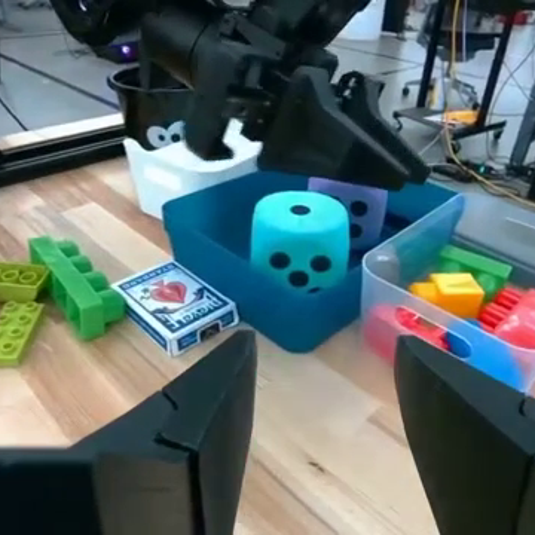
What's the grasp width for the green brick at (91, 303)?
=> 3.9 cm
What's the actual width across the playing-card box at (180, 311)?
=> 6.6 cm
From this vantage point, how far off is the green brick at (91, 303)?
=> 37.4 cm
